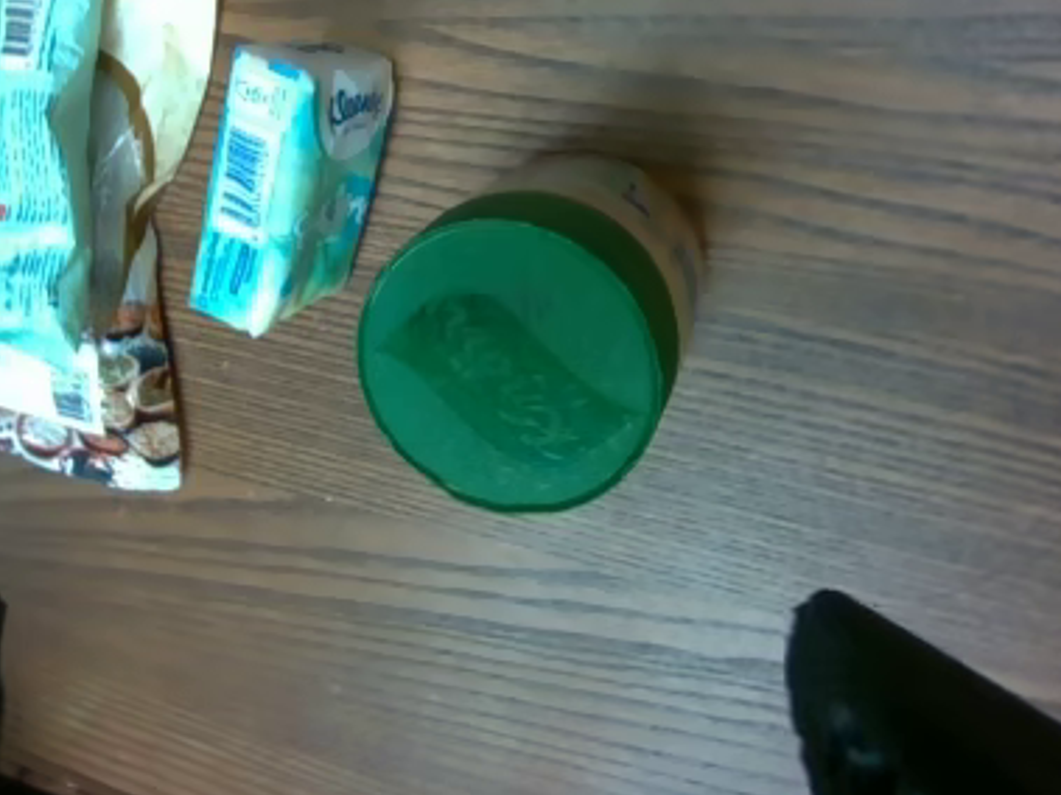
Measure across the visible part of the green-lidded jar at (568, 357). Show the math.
True size ≈ 6.0 cm
Endpoints: (435, 224), (649, 438)
Size in pixels = √((649 − 435)² + (438 − 224)²) = 303 px
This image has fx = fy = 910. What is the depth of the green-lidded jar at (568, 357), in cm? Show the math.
Distance = focal length × true size / size in pixels = 910 × 6.0 / 303 = 18.0 cm
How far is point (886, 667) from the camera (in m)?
0.077
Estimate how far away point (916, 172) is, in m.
0.221
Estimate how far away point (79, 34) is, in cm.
26.5
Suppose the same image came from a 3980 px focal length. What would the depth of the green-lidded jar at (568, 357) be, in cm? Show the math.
Distance = focal length × true size / size in pixels = 3980 × 6.0 / 303 = 78.8 cm
